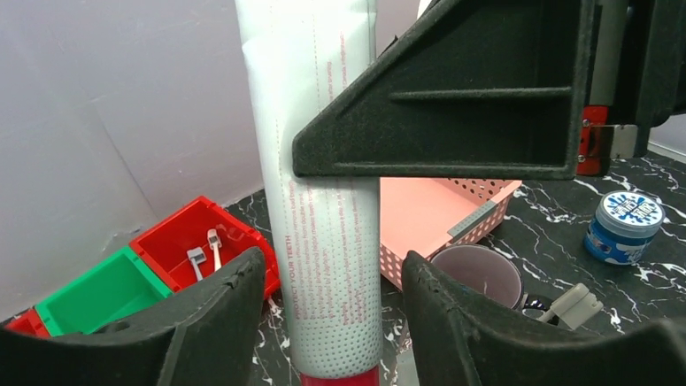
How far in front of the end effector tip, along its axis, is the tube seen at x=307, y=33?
1.3 in
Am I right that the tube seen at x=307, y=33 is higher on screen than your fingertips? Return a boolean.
True
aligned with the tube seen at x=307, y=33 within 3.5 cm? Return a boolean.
False
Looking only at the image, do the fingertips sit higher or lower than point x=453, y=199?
Lower
